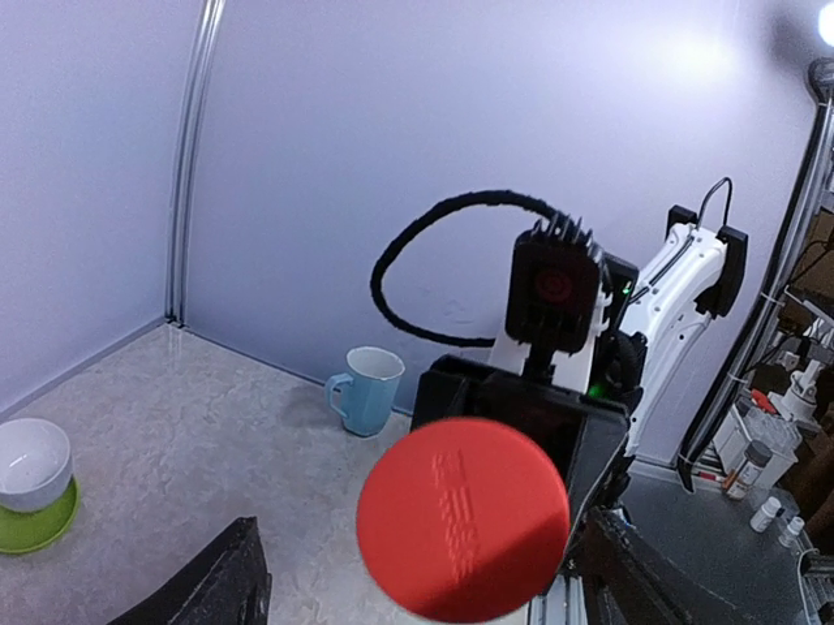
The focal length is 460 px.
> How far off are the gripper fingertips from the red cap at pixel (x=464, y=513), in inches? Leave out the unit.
0.5
